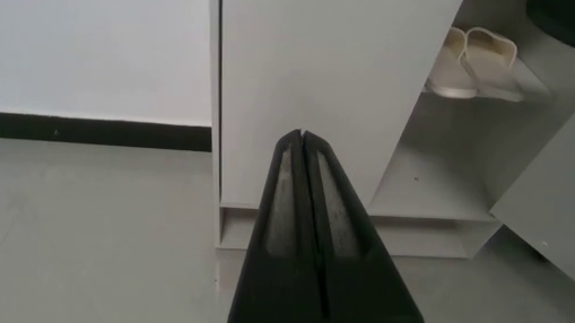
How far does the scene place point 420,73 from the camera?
1.518ft

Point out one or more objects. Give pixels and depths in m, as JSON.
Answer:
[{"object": "grey tiled floor", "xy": [48, 245], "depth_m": 0.693}]

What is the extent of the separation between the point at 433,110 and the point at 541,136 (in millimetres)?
272

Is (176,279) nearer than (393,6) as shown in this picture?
No

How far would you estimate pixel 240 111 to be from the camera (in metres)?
0.475

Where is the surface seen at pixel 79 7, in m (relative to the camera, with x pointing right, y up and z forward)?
(-0.385, 0.285, 0.658)

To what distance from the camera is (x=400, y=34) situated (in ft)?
1.377

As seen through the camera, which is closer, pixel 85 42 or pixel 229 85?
pixel 229 85

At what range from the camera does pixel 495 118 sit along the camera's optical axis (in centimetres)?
73.1

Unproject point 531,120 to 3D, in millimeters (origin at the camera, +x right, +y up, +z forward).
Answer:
(412, 70, 635)

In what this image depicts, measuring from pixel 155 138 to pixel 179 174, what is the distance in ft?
0.360

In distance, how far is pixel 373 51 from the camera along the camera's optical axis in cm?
43.2

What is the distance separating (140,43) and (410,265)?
0.709m

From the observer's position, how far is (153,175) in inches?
32.98

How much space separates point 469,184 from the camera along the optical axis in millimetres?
746

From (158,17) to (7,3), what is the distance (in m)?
0.275

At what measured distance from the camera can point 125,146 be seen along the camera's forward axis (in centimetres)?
88.1

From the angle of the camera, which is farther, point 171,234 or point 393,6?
point 171,234
